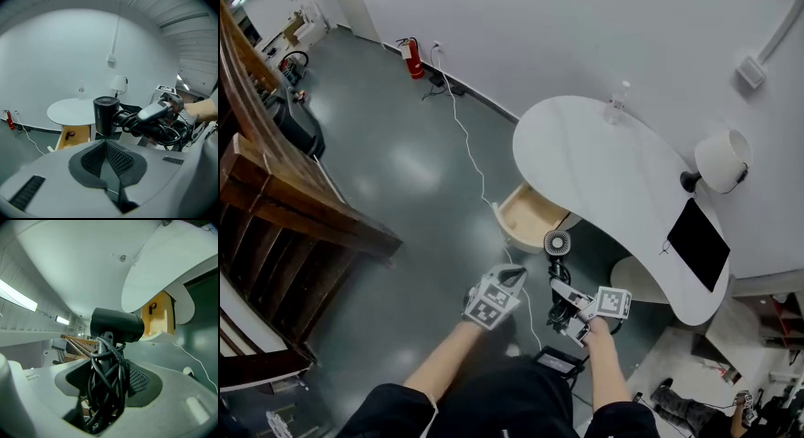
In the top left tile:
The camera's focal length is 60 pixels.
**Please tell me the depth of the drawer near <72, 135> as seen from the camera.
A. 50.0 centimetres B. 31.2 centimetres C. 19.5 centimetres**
A. 50.0 centimetres

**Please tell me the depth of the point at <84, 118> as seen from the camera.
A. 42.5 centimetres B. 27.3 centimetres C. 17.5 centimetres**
A. 42.5 centimetres

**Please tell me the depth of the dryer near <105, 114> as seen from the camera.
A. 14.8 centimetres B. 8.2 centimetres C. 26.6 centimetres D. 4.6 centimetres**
A. 14.8 centimetres

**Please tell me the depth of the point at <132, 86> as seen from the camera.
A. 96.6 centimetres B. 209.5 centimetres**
A. 96.6 centimetres

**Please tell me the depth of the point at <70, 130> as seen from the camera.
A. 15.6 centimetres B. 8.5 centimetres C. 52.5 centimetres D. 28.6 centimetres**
C. 52.5 centimetres

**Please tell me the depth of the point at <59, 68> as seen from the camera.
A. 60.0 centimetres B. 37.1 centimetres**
A. 60.0 centimetres

